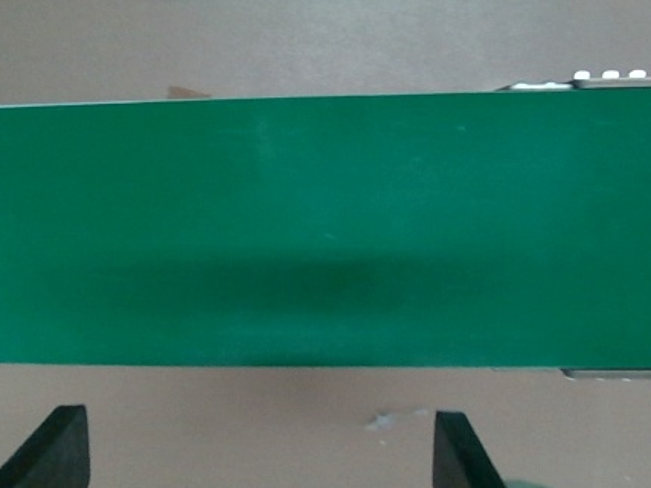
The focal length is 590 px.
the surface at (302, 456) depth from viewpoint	42 cm
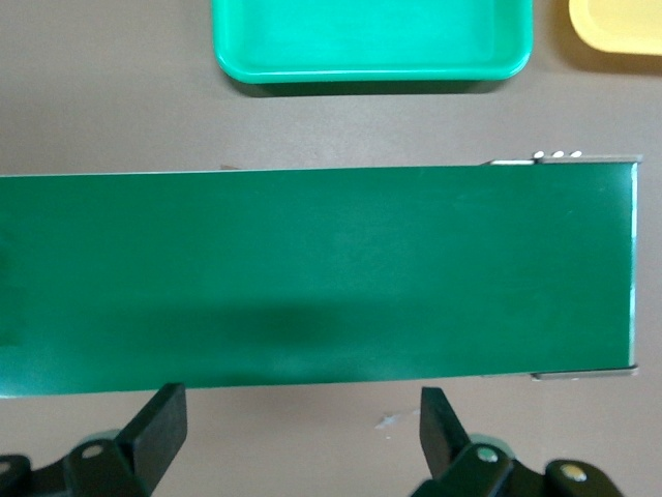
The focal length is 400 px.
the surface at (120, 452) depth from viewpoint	11 cm
